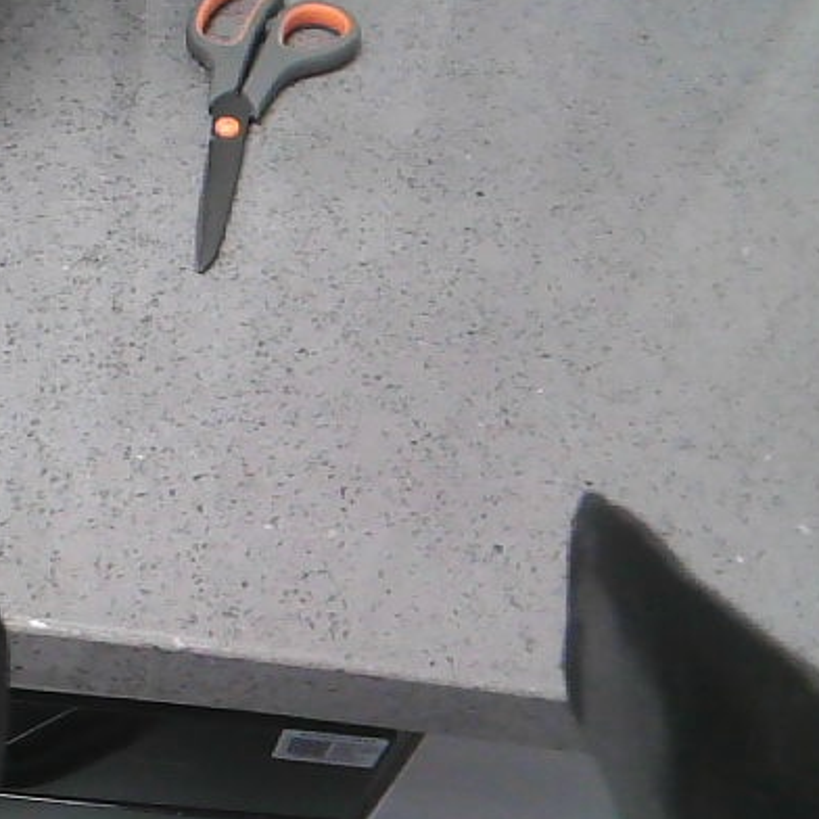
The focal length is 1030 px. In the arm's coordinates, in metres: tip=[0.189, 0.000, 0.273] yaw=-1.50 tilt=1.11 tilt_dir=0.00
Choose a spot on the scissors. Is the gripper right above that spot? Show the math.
Scissors: pixel (247, 76)
Where the gripper would land: below the image
Offset right in the image ~ 0.004 m
Offset up in the image ~ 0.341 m
Image right, in the arm's axes = (cos(yaw), sin(yaw)) = (cos(-1.50), sin(-1.50)) = (0.071, -0.997)
Image up, in the arm's axes = (-sin(yaw), cos(yaw)) = (0.997, 0.071)
Move = offset right * image right + offset up * image up = 0.004 * (0.071, -0.997) + 0.341 * (0.997, 0.071) = (0.340, 0.020) m
Target = tip + move = (0.189, 0.000) + (0.340, 0.020) = (0.529, 0.020) m
Length of the move = sqrt(0.340**2 + 0.020**2) = 0.341 m
Lined up (within 0.02 m)? 0.341 >= 0.02, so no
